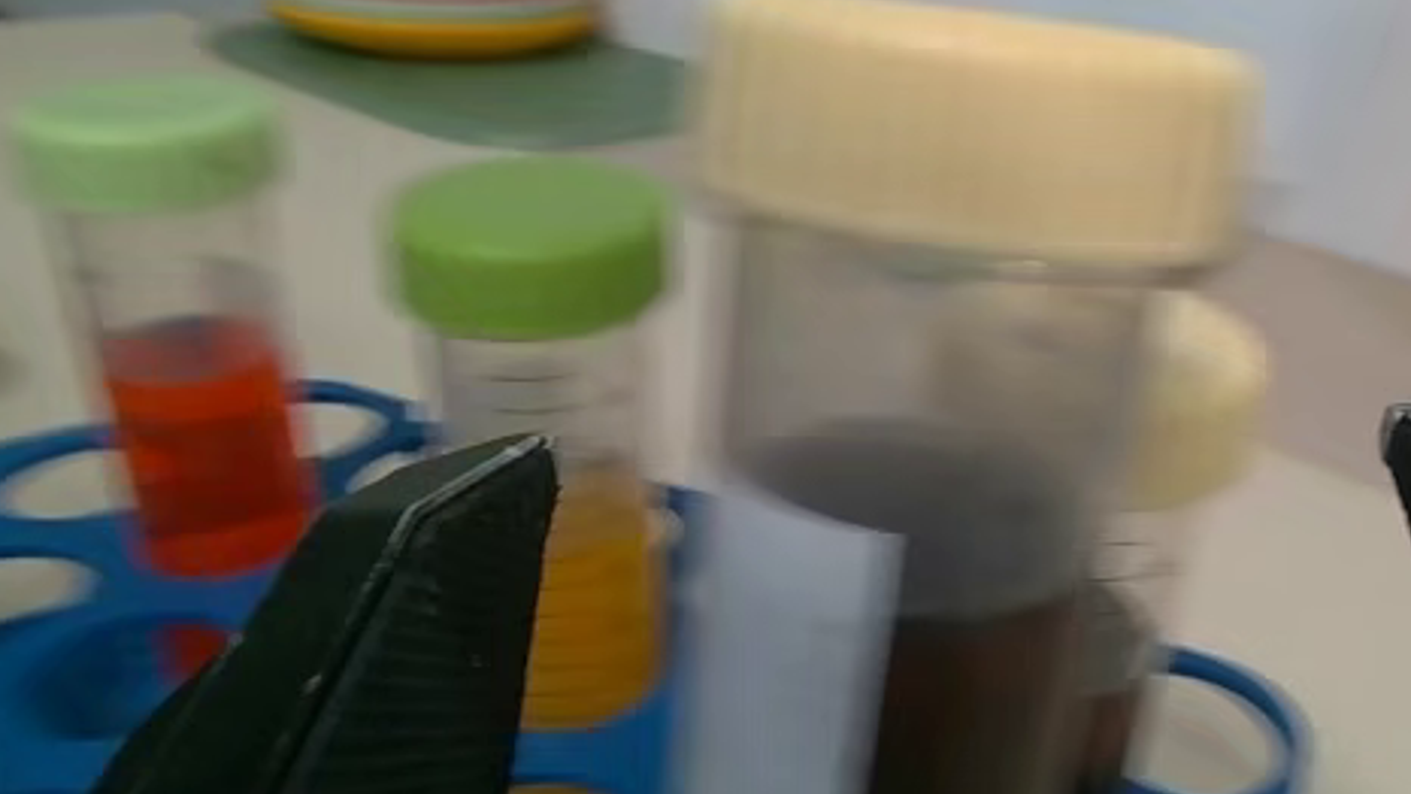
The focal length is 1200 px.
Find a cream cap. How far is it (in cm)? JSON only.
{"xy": [873, 116], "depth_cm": 7.3}
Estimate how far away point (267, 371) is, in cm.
18.4
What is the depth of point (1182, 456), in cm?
10.9
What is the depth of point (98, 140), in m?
0.159
